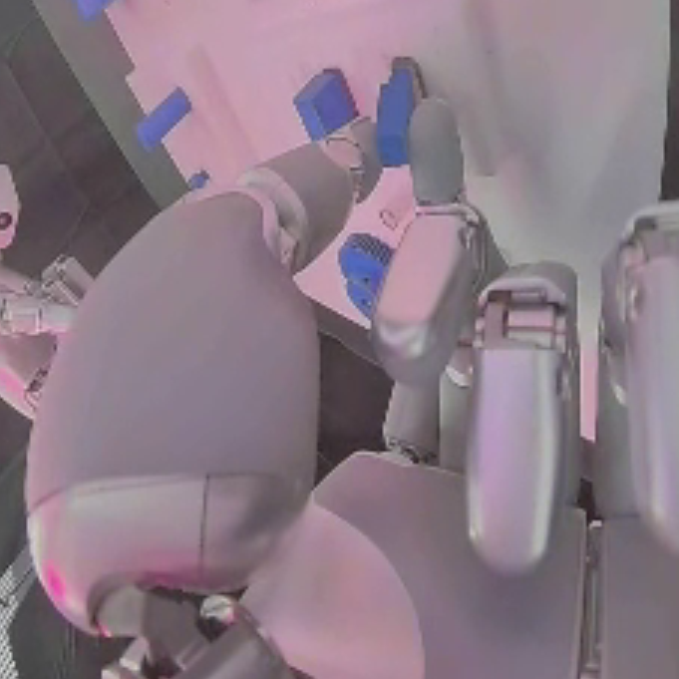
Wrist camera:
foreground pick, point column 551, row 240 vs point column 258, row 148 - point column 551, row 240
distant one of point column 154, row 49, point column 527, row 237 - point column 154, row 49
depth reading for point column 252, row 148 - 24.4cm
